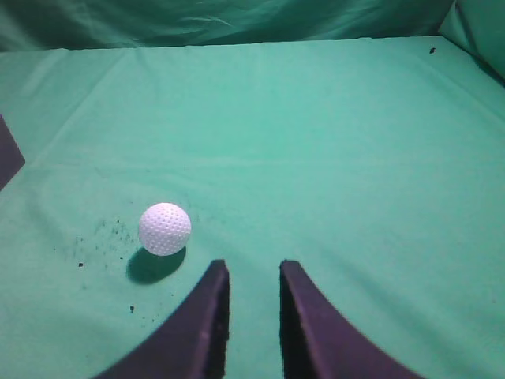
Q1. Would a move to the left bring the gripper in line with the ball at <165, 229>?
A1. Yes.

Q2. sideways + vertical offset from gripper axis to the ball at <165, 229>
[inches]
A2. 2.3 inches left, 2.9 inches down.

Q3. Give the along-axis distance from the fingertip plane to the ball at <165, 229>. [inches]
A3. 5.3 inches.

